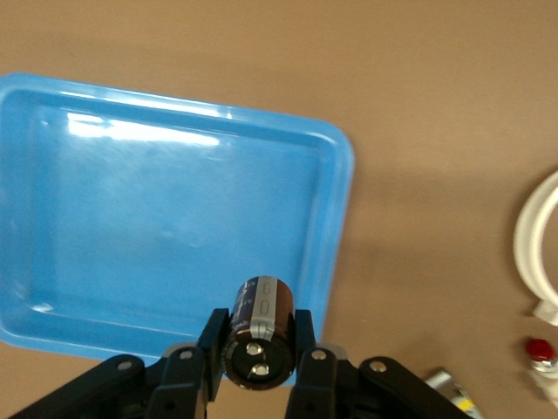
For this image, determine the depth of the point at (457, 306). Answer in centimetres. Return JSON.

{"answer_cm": 36.2}

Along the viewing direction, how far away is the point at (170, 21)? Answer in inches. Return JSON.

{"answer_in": 12.3}

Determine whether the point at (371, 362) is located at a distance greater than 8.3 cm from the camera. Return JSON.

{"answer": true}

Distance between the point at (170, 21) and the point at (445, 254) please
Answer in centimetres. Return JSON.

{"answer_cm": 35.6}

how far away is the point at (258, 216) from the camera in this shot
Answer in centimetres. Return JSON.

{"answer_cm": 34.3}

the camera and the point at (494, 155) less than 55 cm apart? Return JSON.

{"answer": true}

